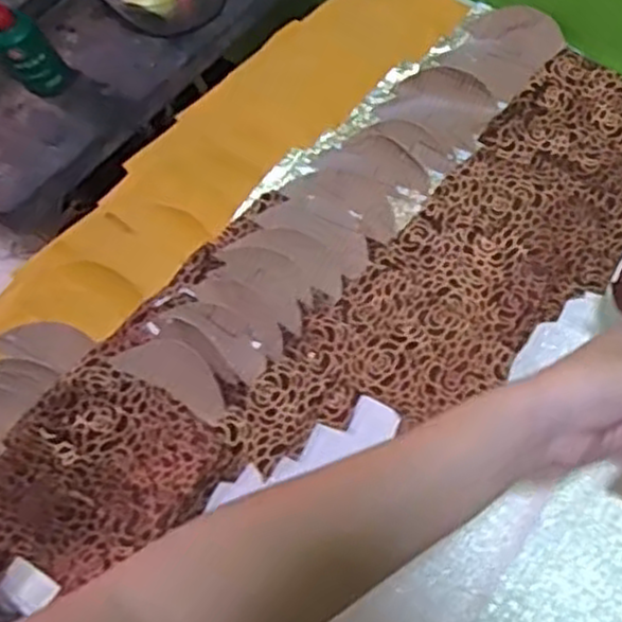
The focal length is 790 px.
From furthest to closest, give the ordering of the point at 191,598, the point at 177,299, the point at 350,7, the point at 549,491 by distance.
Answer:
the point at 350,7
the point at 177,299
the point at 549,491
the point at 191,598

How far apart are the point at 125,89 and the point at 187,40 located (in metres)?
0.078

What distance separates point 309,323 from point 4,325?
0.237m

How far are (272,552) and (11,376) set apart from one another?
1.256 ft

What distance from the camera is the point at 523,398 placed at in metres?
0.383

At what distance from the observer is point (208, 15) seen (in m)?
0.801

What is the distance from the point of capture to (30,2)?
2.816 feet

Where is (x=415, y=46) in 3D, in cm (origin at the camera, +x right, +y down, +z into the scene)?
(10.0, -25.7, 74.3)

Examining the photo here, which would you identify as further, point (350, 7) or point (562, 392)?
point (350, 7)

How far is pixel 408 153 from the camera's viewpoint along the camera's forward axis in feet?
2.179

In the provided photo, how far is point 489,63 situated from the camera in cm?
68.8

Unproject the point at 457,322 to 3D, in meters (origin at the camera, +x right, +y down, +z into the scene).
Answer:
(0.113, 0.009, 0.603)

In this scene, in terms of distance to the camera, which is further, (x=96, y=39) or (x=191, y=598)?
(x=96, y=39)

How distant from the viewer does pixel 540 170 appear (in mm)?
636

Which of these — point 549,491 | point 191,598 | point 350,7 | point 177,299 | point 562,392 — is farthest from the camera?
point 350,7

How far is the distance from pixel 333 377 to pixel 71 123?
14.40 inches

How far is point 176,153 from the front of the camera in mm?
714

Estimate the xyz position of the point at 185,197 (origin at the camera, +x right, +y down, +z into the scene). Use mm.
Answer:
(-102, -100, 710)

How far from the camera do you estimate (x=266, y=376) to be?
0.621m

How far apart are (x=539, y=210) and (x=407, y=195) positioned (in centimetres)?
11.1

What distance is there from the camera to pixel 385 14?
74.6cm

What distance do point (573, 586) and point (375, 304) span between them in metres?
0.245

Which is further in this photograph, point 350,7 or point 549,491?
point 350,7
